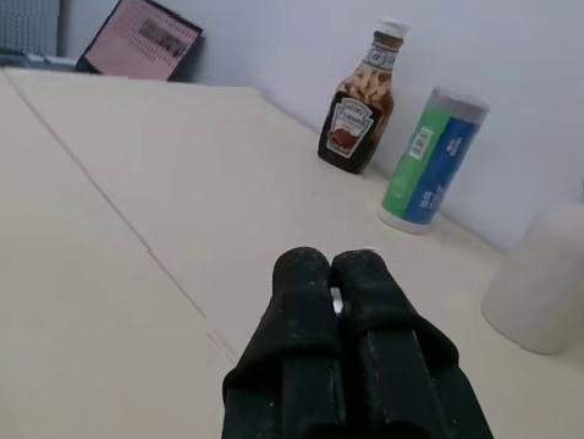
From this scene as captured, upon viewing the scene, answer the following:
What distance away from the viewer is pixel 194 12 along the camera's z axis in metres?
0.98

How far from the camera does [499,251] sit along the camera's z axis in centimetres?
59.2

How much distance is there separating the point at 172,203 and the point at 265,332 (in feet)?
1.25

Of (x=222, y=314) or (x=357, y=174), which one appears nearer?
(x=222, y=314)

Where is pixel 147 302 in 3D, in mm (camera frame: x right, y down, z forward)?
(-95, 55, 311)

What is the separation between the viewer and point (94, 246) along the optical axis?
345mm

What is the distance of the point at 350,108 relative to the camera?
63.5cm

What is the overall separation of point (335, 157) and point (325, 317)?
593 mm

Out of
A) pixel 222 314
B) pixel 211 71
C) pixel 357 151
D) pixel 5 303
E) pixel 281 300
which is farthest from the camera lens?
pixel 211 71

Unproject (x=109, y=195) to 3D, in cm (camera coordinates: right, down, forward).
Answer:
(-15.9, -2.1, 41.4)

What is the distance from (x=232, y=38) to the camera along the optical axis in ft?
2.99

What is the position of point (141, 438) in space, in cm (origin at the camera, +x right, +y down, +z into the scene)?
(-7.4, 10.7, 22.8)

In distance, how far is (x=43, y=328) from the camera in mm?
264

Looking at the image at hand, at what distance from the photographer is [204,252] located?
1.260ft

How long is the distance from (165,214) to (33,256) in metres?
0.12

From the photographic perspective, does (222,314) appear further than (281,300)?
Yes

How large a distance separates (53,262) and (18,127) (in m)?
0.22

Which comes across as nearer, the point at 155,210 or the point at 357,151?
the point at 155,210

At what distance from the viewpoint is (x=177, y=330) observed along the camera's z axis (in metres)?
0.30

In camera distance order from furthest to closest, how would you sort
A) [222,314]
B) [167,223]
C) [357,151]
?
[357,151], [167,223], [222,314]

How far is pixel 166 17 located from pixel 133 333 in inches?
35.68

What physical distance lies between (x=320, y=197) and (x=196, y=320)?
278 mm

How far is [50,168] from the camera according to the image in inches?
16.57
